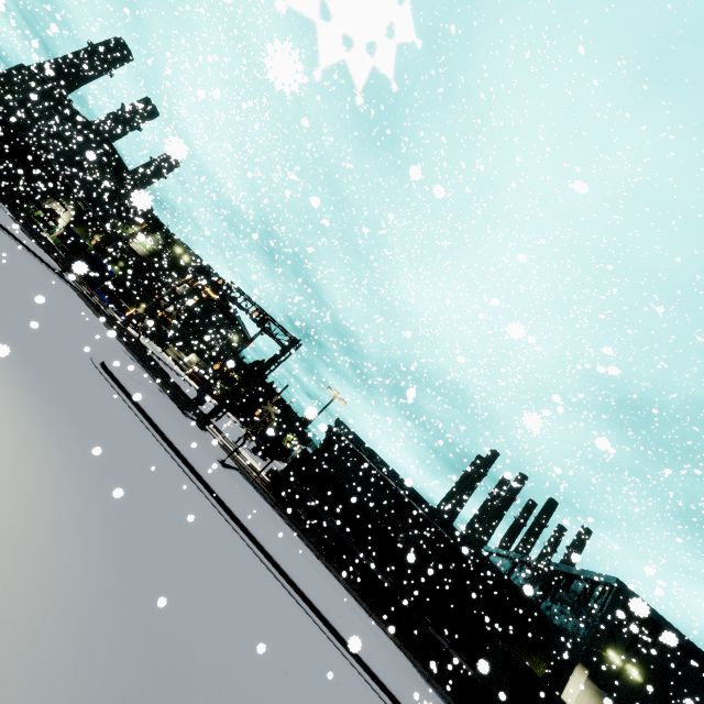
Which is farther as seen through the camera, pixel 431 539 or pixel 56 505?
pixel 431 539

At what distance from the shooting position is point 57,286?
23172mm

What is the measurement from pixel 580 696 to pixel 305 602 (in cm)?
3297

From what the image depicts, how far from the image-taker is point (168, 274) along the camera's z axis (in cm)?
5947

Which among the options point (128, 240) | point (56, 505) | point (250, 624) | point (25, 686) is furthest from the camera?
point (128, 240)

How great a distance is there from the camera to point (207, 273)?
58000mm

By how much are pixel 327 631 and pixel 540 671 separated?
3200 centimetres

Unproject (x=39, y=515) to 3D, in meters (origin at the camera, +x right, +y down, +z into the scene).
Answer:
(-4.46, 2.33, 5.02)

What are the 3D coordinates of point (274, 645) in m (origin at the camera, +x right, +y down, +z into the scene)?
(-1.73, 6.54, 7.85)

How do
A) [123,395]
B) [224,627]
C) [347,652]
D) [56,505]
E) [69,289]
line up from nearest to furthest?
[56,505]
[224,627]
[347,652]
[123,395]
[69,289]

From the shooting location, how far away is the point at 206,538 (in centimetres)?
954

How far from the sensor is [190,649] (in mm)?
5422

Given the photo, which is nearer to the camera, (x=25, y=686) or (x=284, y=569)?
(x=25, y=686)

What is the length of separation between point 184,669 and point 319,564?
670 inches

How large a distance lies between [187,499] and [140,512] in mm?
3352

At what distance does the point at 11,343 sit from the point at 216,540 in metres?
7.57

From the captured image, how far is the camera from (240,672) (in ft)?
19.7

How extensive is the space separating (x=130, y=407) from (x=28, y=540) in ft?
33.9

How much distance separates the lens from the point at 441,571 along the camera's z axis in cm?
3369

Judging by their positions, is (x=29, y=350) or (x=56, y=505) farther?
(x=29, y=350)

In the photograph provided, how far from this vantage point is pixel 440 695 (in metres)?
19.0

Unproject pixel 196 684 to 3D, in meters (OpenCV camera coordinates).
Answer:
(-2.17, 4.65, 4.92)

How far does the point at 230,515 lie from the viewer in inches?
503
